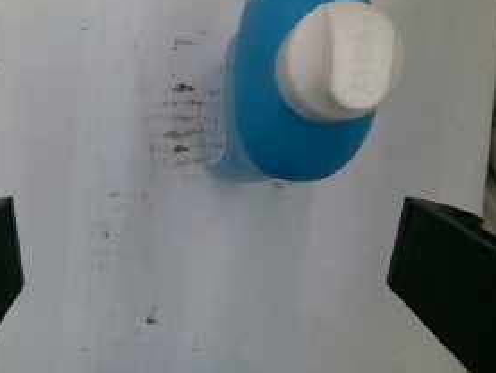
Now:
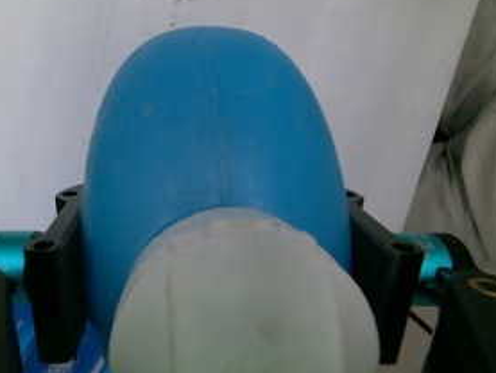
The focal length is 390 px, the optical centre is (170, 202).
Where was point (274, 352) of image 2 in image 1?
moved
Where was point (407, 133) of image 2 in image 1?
[459, 150]
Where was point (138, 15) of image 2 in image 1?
[132, 70]
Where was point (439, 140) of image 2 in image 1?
hidden
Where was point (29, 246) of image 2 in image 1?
on the gripper
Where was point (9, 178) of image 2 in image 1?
hidden
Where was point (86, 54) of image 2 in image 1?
[78, 124]
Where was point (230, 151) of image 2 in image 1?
moved
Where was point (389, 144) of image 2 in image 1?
[442, 165]
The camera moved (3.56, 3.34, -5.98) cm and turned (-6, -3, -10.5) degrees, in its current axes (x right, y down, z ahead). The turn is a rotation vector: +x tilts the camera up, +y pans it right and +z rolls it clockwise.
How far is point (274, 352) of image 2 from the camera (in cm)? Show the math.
Match in image 1: it moved, so can't triangulate
Depth ≈ 5.4 cm
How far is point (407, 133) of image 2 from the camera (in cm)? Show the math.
Match in image 1: (459, 150)
Lens distortion: small
Corrected for the turn = (459, 150) rotated by (6, 3, 10.5) degrees = (505, 164)
Shift in x = 505 − 407 = 98 px
Pixels from centre = 505 − 170 = 335 px
Depth = (focal length × move right − pixels from centre × move ahead) / shift = (390 × 3.56 − 335 × (-5.98)) / 98 = (1388.4 − (-2003.3)) / 98 = 3391.7 / 98 = 34.6 cm
